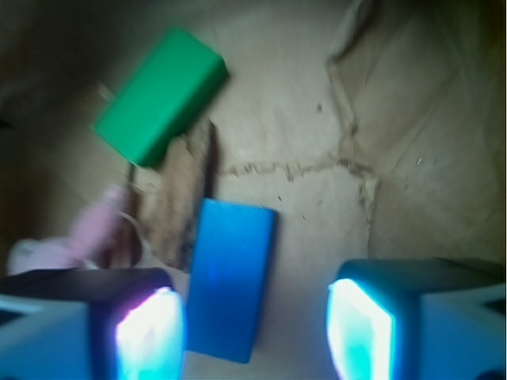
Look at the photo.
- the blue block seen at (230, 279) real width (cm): 3.0
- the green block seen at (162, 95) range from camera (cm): 11.3
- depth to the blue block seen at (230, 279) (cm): 10.2
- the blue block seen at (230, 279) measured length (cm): 6.1
